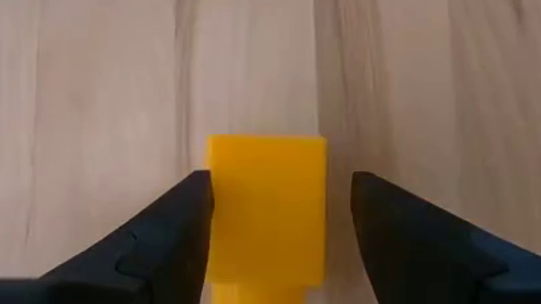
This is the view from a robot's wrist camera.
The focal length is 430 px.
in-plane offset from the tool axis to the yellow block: left 3 millimeters and up 8 millimeters
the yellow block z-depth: 106 millimeters
